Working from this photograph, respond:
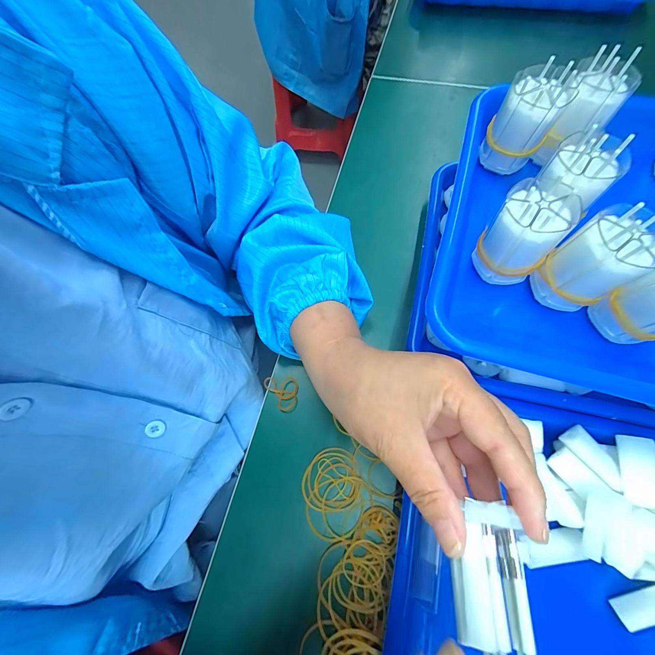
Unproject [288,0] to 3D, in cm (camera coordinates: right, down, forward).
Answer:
(-11.5, -97.3, 90.9)

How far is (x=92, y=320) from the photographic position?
0.15 meters

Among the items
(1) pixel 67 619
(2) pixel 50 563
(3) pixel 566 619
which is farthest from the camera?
(3) pixel 566 619

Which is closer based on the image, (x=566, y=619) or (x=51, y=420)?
(x=51, y=420)

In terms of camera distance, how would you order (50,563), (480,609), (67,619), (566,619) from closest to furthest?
(480,609) < (50,563) < (67,619) < (566,619)

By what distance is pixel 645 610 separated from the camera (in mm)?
204

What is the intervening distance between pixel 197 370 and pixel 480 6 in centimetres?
67.1

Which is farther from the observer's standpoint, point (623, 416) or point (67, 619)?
point (623, 416)

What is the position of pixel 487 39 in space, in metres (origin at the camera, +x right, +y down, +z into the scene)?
(0.244, -0.440, 0.467)

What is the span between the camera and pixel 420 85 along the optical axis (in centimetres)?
43.2

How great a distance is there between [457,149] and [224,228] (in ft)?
1.03

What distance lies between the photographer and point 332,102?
112.6cm

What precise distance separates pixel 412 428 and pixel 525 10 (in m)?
0.67

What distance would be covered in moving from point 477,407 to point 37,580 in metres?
0.23

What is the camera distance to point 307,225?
247mm

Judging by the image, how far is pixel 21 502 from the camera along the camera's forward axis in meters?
0.16

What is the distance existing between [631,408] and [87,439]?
38.7 cm

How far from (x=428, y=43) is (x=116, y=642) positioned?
31.19 inches

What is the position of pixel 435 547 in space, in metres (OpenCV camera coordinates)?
(0.085, 0.172, 0.239)

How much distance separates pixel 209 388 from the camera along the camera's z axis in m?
0.23

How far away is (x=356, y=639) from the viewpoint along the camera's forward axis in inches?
8.49

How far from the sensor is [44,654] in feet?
0.55

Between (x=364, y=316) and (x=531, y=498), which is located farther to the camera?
(x=364, y=316)
